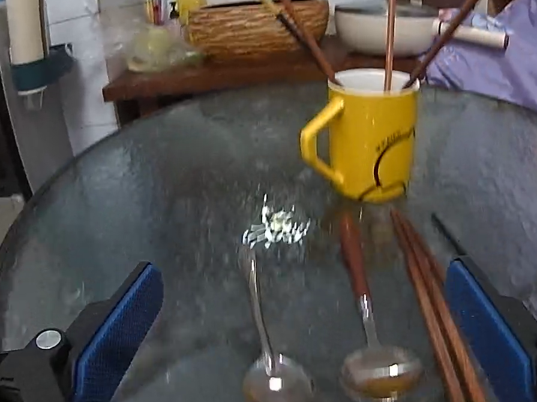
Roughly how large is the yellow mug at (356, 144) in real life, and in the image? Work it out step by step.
Real span ≈ 13.0 cm
Edge pixels: (350, 197), (365, 69)
Apparent span = √((365 − 350)² + (197 − 69)²) = 129 px
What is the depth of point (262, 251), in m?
0.286
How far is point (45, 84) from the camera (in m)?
0.638
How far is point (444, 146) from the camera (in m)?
0.447
